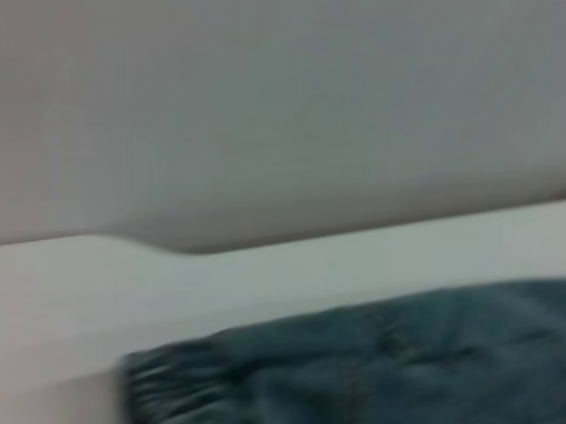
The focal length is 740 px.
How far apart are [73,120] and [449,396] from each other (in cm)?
21.0

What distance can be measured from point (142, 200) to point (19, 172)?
0.213 feet

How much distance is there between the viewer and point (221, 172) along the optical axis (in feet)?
1.223

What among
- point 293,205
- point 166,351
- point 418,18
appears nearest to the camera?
point 166,351

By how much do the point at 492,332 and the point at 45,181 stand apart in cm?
23.0

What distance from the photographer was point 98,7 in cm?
27.5

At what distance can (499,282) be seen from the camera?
0.415 metres

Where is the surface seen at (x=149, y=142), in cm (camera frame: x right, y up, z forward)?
(-6.1, 3.2, 33.6)

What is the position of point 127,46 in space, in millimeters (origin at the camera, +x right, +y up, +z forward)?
(-62, 67, 293)

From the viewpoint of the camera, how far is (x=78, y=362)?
1.022 ft

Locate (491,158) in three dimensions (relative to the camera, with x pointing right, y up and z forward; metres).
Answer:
(0.131, 0.034, 0.475)

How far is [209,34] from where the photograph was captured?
305 mm

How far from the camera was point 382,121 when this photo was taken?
398 mm

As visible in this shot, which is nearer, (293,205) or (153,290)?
(153,290)

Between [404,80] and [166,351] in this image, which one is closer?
[166,351]

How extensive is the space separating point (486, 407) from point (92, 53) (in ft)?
0.783

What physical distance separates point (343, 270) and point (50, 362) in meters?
0.162

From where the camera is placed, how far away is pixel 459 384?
0.355 m

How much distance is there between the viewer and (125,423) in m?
0.300

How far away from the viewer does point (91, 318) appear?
32.8cm

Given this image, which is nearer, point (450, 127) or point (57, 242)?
point (57, 242)

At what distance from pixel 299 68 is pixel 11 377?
18.4cm

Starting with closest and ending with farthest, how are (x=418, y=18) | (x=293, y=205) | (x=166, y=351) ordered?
(x=166, y=351) → (x=418, y=18) → (x=293, y=205)
